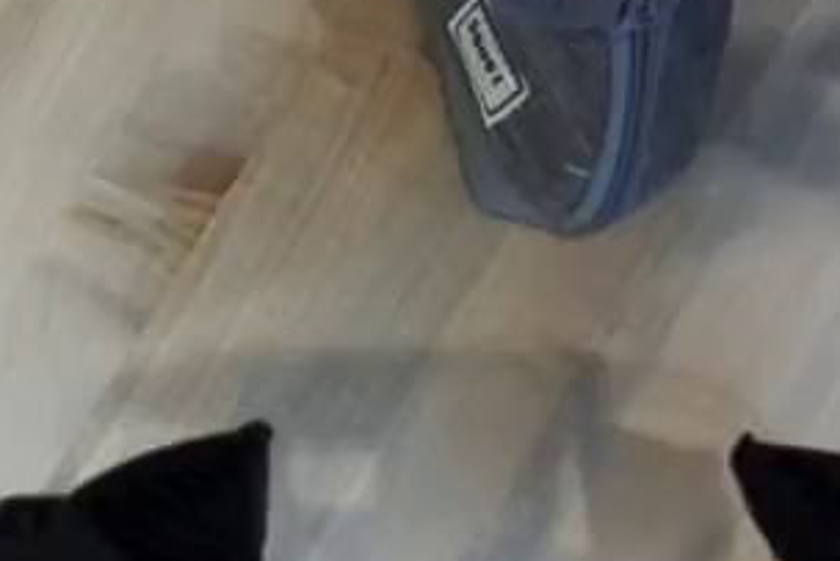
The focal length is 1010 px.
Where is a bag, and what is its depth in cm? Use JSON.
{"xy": [578, 31], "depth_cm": 26.9}
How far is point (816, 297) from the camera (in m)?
0.344
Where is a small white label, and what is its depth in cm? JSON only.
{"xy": [498, 87], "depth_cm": 31.0}
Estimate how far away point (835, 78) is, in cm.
34.8
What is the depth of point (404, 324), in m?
0.352
